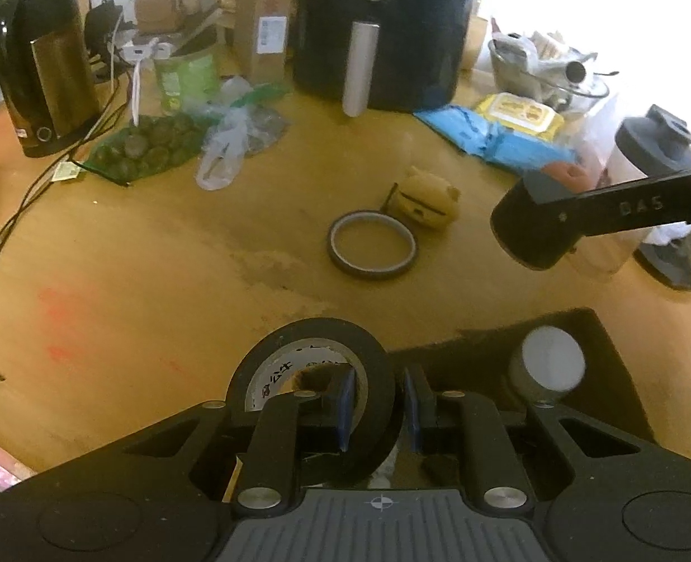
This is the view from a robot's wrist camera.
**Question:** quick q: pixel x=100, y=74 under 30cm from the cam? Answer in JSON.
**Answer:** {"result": false}

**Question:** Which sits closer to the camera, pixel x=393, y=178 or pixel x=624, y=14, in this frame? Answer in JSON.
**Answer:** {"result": "pixel x=393, y=178"}

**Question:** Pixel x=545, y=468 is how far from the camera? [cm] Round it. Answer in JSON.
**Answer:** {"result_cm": 7}

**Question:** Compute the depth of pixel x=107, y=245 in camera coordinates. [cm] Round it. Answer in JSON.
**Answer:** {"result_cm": 39}

